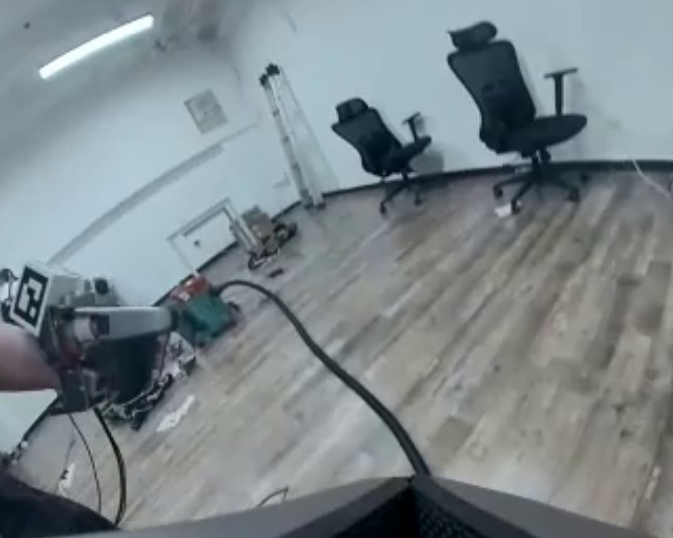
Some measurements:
Prompt: 0.8 metres: is the spot at pixel (493, 30) farther than that from the camera?
Response: yep

Prompt: How much farther away does the spot at pixel (449, 43) sit than the spot at pixel (600, 265) (m)? Number only.
Response: 1.12

Prompt: please estimate depth for the spot at pixel (175, 91)
[m] Number only.
Response: 4.25

Prompt: Taking depth into account, what's the distance between the spot at pixel (600, 265) and the spot at pixel (449, 43) (m)? Number only.
Response: 2.08

Prompt: Find the distance between the spot at pixel (333, 196) and the camera. [m] Number only.
Response: 4.74

Prompt: How far back from the lens is the spot at pixel (141, 114) (m)? Number only.
Response: 4.07

Prompt: Next, the distance between the spot at pixel (503, 236) and the spot at pixel (333, 196). [m] Number only.
Response: 3.37

Prompt: How far is the spot at pixel (503, 236) from me, looking through this camera (m)? Number only.
Response: 1.63

